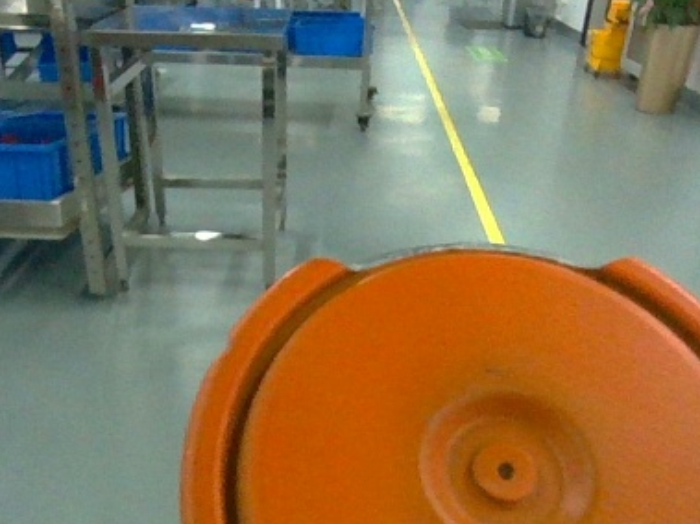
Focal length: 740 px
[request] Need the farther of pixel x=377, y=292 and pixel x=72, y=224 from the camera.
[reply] pixel x=72, y=224
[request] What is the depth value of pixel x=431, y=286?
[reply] around 7.0 cm
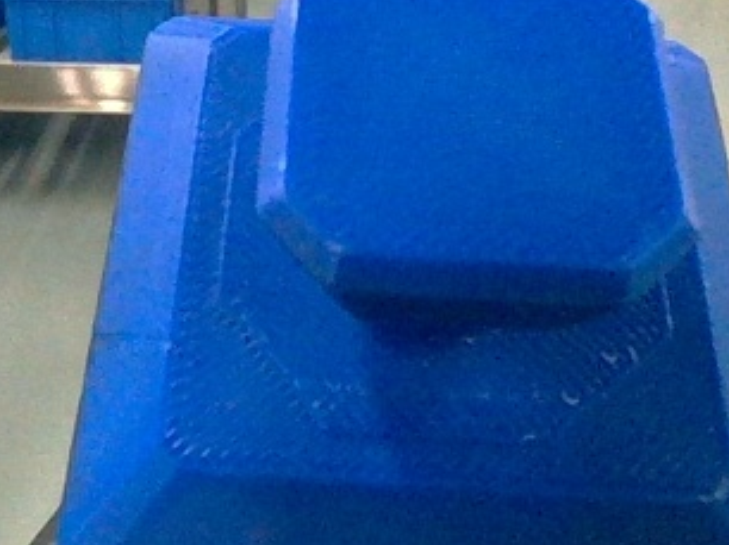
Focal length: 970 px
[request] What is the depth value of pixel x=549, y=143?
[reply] around 6.2 cm
